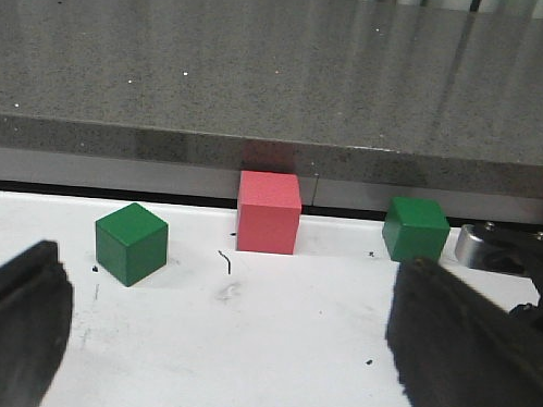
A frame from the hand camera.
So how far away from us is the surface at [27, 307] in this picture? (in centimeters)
8.6
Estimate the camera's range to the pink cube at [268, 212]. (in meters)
0.516
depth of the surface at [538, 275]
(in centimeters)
34.2
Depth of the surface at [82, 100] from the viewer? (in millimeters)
566
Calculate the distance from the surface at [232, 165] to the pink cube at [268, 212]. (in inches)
3.2
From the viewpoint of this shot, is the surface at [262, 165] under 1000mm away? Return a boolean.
true
